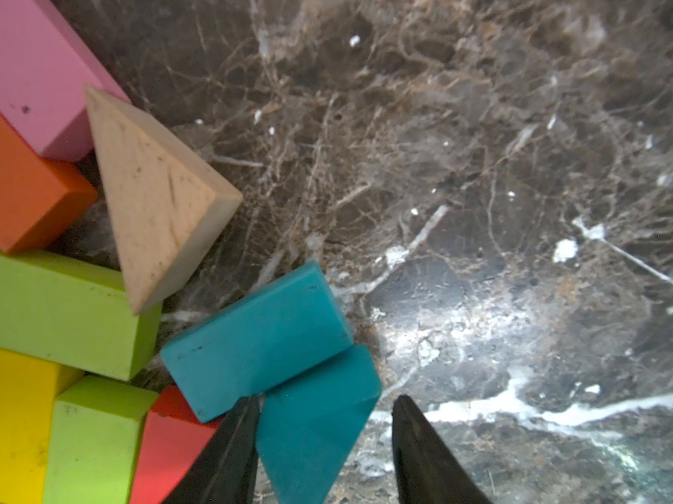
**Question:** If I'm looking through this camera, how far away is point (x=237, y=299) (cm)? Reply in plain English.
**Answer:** The distance from the camera to point (x=237, y=299) is 10.6 centimetres.

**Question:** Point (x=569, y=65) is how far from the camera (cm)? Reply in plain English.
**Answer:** From the lens, point (x=569, y=65) is about 10.1 centimetres away.

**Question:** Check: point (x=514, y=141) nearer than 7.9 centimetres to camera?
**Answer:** no

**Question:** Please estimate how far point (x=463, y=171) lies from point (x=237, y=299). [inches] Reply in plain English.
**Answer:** Straight-line distance, point (x=463, y=171) to point (x=237, y=299): 3.7 inches.

